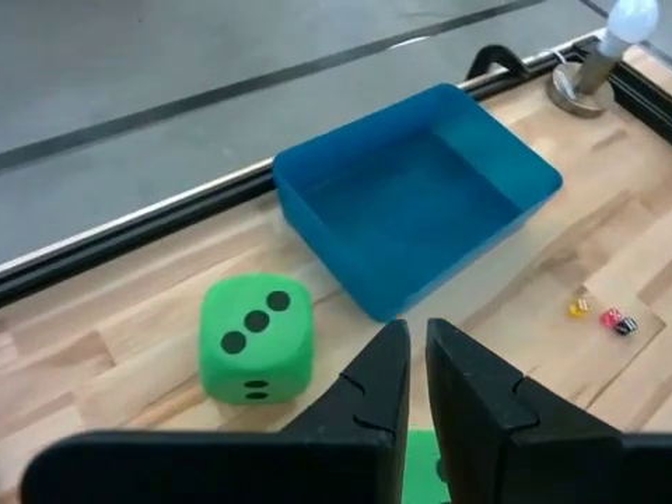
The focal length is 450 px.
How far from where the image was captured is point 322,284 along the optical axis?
1.441ft

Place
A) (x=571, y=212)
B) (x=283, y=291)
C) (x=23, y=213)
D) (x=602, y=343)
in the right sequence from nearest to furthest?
(x=283, y=291) → (x=602, y=343) → (x=571, y=212) → (x=23, y=213)

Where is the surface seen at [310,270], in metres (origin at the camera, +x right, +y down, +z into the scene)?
(-0.024, 0.018, 0.446)

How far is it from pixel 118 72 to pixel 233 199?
169.0 cm

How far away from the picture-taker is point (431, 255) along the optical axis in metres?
0.468

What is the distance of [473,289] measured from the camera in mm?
452

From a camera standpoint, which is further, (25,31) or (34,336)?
(25,31)

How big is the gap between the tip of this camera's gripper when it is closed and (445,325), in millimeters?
10

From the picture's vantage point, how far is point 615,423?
388mm

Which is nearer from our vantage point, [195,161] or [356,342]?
[356,342]

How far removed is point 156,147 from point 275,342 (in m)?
1.512

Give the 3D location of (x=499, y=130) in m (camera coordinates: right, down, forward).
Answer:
(0.184, -0.136, 0.495)

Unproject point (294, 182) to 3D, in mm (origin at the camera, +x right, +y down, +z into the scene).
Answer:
(-41, -71, 472)

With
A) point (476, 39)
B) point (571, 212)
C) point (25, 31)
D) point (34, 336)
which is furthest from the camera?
point (476, 39)

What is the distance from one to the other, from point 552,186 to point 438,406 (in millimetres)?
443

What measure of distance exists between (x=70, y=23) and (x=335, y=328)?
215.4 cm

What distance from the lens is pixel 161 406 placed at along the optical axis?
367 millimetres

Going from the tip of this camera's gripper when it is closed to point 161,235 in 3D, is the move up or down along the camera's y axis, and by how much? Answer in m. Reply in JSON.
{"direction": "up", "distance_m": 0.035}

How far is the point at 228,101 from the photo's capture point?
5.974 ft

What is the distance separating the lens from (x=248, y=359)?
313 millimetres

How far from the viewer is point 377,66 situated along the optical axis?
6.712 feet

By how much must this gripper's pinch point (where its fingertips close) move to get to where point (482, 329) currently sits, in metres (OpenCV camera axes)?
(0.122, 0.055, 0.320)

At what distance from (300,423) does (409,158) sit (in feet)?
1.643

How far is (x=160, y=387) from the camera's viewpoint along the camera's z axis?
37.5cm

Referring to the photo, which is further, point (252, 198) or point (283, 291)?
point (252, 198)

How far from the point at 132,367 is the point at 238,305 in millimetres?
120

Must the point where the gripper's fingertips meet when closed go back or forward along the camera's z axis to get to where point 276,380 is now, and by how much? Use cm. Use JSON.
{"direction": "forward", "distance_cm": 21.6}
